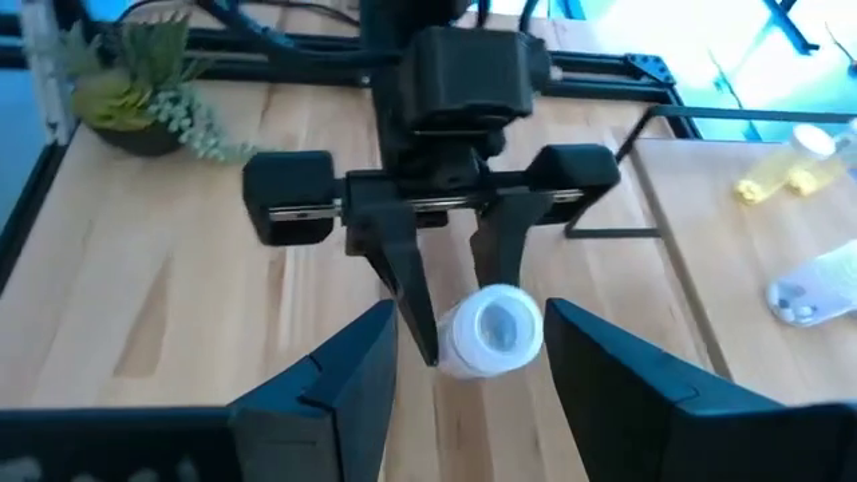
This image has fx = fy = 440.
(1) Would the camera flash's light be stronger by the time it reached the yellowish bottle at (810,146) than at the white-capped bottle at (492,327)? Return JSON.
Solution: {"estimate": "no"}
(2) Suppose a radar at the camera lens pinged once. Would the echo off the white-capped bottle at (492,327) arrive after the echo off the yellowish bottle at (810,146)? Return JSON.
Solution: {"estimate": "no"}
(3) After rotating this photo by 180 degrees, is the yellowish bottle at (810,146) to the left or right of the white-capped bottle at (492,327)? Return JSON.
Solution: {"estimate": "left"}
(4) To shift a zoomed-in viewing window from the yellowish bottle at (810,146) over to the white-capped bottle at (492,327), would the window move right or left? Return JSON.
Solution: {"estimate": "left"}
